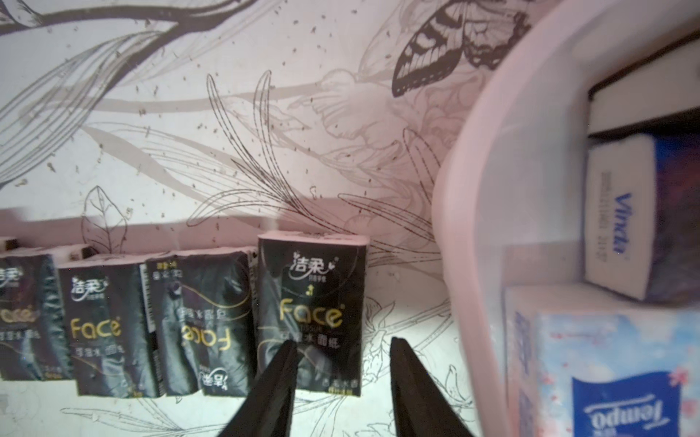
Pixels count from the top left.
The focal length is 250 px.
1. Figure out whether the blue Tempo packet at pixel 621,397 lies left or right of the hand.
right
2. Seen from my wrist camera, is the white storage box at pixel 511,189 above or below my line, and how far?
4.8 cm up
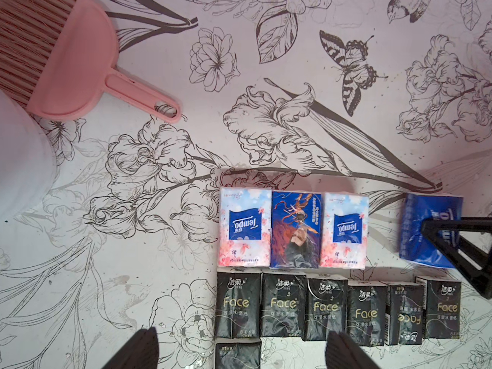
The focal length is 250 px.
3. Figure out whether the blue packet at pixel 415,225 lies left or right of the hand.
right
4. Seen from my wrist camera, is the pink brush at pixel 58,58 above or below my line, and how far?
9.3 cm up
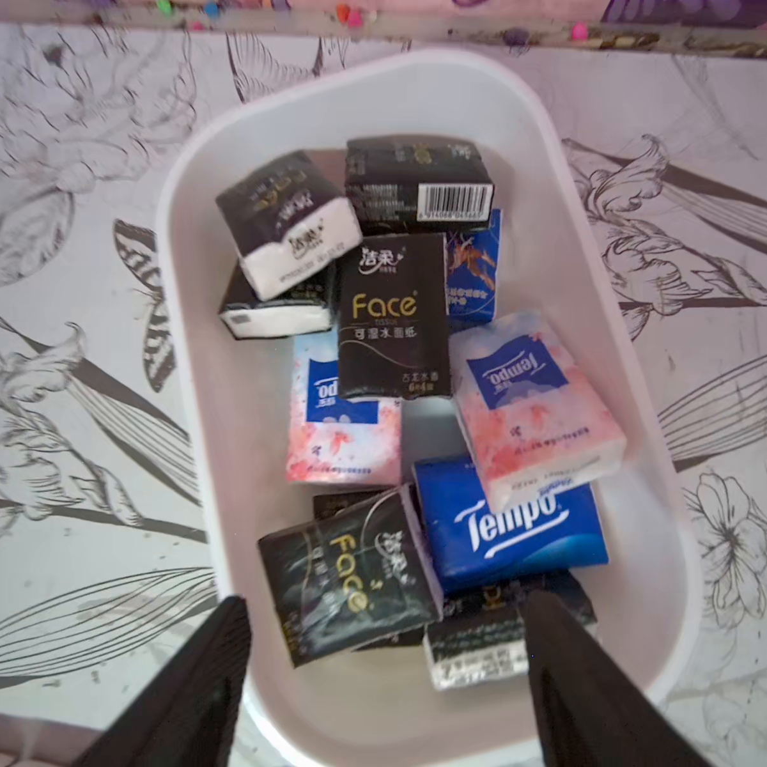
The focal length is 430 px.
5. Figure out whether the box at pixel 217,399 lies left or right of the hand.
left
6. Seen from my wrist camera, is the barcode above or below my line, and how far?
6.9 cm up
